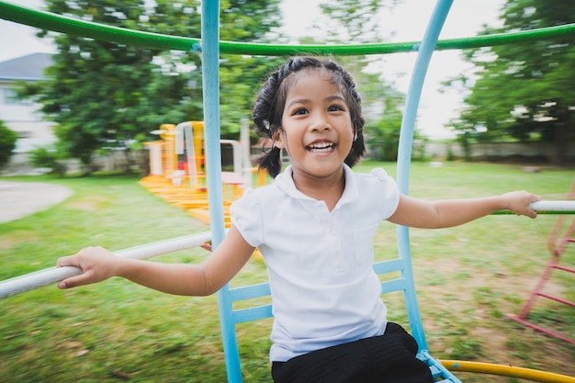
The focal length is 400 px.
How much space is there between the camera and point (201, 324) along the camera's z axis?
226 cm

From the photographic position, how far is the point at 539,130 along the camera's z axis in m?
12.0

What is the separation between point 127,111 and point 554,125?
12126 millimetres

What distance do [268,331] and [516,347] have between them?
4.05ft

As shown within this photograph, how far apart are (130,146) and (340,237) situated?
1131 centimetres

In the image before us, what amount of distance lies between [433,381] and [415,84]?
3.02 ft

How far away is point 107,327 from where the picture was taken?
88.4 inches

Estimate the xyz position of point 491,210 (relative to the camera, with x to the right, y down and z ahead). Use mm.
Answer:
(621, 59, 1207)

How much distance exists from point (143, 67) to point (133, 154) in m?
3.21

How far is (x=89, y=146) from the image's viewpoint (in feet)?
37.8

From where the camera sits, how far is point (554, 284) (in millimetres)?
2807

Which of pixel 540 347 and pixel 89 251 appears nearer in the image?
pixel 89 251

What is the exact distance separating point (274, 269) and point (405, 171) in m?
0.63

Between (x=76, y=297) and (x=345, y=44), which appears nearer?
(x=345, y=44)

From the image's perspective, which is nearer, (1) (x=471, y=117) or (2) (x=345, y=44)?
(2) (x=345, y=44)

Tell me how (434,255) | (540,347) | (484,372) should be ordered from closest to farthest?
1. (484,372)
2. (540,347)
3. (434,255)

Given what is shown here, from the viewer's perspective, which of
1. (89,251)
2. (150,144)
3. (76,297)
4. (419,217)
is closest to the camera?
(89,251)

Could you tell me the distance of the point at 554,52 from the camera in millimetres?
10297

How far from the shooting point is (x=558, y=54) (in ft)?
33.5

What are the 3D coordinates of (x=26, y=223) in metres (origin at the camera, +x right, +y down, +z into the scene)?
(-3.27, 0.40, 4.97)

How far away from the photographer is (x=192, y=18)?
966 cm

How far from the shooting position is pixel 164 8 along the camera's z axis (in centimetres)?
961

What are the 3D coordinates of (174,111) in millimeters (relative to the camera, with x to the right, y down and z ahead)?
(-2814, -1999, 9930)
